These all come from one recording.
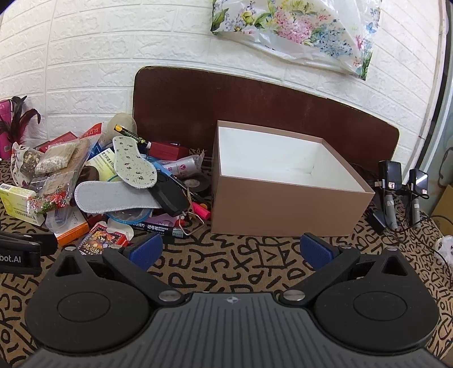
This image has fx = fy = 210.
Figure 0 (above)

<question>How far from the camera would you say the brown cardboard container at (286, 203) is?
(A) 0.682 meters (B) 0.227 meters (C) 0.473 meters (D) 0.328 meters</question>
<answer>D</answer>
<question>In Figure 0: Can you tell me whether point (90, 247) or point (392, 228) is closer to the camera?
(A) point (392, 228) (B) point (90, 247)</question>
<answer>B</answer>
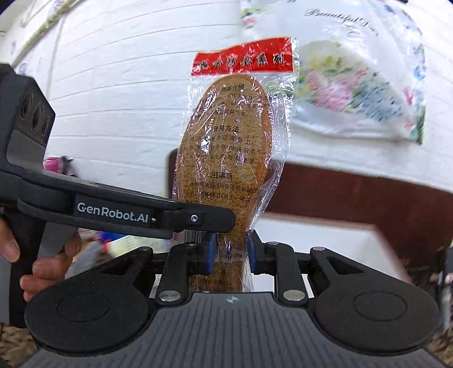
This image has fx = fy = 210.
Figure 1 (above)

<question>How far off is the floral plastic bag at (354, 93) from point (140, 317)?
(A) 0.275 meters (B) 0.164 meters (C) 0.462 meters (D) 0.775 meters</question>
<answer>C</answer>
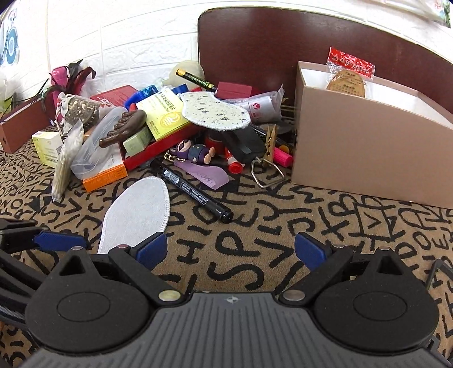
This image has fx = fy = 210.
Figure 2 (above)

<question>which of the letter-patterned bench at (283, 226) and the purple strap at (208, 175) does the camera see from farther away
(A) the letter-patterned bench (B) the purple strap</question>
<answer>B</answer>
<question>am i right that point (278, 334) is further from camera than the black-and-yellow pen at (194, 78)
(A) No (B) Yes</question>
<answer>A</answer>
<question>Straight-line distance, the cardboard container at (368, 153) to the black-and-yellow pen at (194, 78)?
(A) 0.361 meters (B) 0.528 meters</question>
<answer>A</answer>
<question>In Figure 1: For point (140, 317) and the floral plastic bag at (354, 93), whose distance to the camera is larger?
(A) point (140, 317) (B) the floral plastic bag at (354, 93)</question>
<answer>B</answer>
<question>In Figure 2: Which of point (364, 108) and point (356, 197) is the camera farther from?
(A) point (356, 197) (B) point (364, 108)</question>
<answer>A</answer>
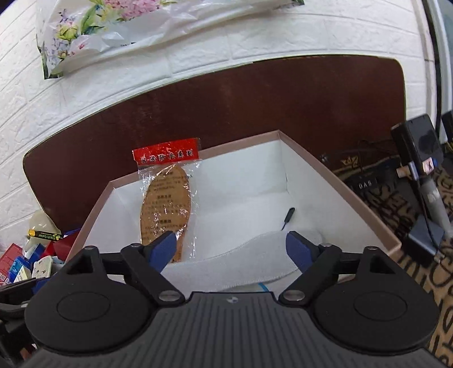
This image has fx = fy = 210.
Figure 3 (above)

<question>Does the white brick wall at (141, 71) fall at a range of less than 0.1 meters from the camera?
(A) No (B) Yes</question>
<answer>A</answer>
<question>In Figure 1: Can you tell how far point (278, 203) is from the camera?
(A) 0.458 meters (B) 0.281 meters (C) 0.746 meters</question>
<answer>A</answer>
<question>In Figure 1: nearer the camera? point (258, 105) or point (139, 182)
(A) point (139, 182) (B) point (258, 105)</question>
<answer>B</answer>
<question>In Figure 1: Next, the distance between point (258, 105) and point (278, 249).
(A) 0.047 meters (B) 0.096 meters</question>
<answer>B</answer>
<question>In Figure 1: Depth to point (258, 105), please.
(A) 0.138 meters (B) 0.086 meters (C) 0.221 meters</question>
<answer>A</answer>
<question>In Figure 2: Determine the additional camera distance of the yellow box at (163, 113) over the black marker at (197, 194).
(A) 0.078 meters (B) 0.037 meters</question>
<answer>A</answer>
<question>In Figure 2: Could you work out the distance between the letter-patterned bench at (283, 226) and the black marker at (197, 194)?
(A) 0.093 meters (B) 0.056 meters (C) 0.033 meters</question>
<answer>A</answer>
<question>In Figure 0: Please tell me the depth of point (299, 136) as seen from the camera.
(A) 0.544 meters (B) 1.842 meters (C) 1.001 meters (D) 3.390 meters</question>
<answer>A</answer>
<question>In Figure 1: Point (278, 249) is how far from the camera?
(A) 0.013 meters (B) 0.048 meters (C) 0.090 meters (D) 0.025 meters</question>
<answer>C</answer>
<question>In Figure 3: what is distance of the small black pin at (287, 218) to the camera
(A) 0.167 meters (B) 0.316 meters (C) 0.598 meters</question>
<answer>B</answer>
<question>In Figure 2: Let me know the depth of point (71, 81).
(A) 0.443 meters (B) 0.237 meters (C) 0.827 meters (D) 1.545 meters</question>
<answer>A</answer>
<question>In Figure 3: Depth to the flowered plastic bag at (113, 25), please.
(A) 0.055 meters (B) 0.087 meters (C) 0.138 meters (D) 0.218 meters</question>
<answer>D</answer>
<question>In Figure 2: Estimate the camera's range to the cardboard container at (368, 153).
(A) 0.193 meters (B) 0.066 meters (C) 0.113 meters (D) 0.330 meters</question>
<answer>A</answer>
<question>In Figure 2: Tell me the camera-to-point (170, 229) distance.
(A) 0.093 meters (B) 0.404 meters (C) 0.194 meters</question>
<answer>C</answer>
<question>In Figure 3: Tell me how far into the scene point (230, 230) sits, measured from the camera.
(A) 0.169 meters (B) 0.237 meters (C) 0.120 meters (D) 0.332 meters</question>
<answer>D</answer>
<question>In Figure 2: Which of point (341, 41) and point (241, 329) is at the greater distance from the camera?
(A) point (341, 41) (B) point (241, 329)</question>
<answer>A</answer>
